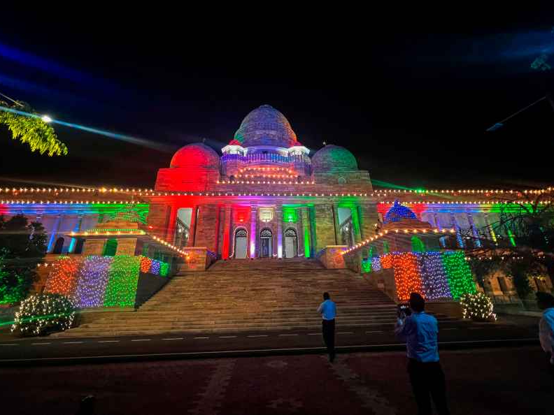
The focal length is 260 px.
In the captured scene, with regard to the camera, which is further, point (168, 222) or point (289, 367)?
point (168, 222)

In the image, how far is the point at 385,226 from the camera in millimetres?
14997

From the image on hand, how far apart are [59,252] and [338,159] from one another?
94.8 feet

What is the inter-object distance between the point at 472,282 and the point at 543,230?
5934 millimetres

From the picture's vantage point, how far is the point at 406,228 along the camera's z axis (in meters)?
14.1

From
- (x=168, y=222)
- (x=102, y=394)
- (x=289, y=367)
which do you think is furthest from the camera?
(x=168, y=222)

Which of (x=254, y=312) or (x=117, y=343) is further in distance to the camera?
(x=254, y=312)

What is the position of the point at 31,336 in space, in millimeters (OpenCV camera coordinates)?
(-8885, 4673, 9627)

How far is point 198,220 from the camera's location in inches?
980

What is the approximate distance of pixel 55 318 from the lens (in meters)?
9.99

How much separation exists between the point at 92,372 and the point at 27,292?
1324 centimetres

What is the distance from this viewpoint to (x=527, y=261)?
13644 millimetres

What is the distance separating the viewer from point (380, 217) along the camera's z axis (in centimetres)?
2649

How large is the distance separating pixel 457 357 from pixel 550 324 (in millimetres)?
3476

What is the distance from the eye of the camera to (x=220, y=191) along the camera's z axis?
2602 centimetres

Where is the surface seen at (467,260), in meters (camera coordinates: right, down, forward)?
(9.75, 2.72, 13.17)

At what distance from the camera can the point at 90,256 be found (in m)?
12.7

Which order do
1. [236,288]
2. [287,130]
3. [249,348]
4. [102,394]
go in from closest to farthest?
[102,394] < [249,348] < [236,288] < [287,130]

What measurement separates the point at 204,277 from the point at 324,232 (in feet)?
42.5

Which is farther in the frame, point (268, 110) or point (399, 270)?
point (268, 110)

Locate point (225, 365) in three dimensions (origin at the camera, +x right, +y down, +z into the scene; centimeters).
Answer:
(-117, 359, 597)

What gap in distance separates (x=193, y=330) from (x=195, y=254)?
9.06 m

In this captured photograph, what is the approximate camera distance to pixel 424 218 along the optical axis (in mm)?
26991
